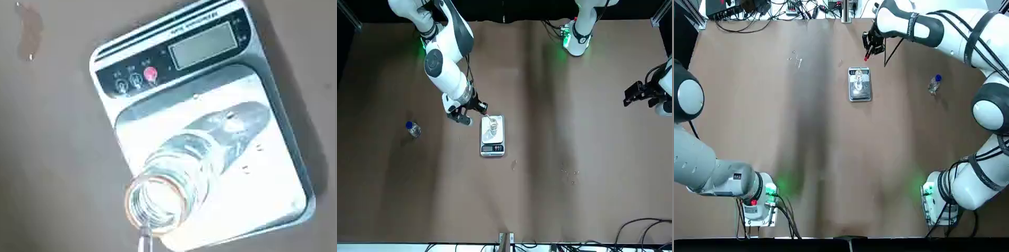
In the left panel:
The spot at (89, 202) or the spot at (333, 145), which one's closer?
The spot at (333, 145) is in front.
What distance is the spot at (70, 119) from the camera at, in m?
Roughly 0.435 m from the viewpoint.
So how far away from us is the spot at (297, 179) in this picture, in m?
It's roughly 0.356 m from the lens.
